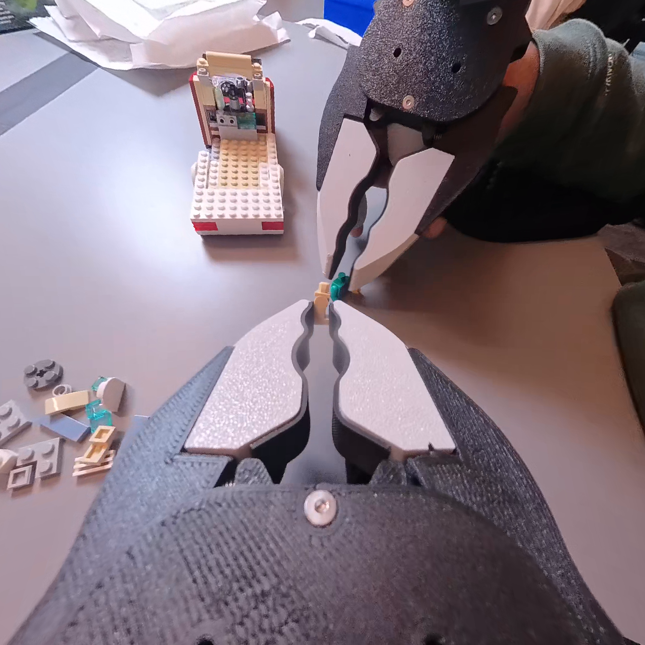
### Is the camera closer to the surface at column 586, row 301 than to the surface at column 31, row 358? Write 1 for yes and 0 for no.
0

### Depth comparison between the surface at column 468, row 438 and the surface at column 117, row 205: which is farther?
The surface at column 117, row 205, it's more distant.

### Need depth of the surface at column 467, row 50 from the camera. In cm, please.
Somewhere near 12.3 cm.

### What depth does the camera see the surface at column 0, row 616 at, in cm?
10.5 cm, roughly.

### Find the distance between the surface at column 147, row 395 and the camera. In cm, please.
Depth: 15.0 cm.

### how far away is the surface at column 468, row 438 from the surface at column 586, row 301
In cm, please.
Looks like 24.7 cm.

